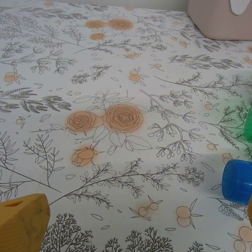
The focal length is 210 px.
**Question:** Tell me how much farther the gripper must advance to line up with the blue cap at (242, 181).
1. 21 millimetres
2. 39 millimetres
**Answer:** 2

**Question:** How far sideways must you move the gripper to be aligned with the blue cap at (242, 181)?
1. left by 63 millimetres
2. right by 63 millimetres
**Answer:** 2

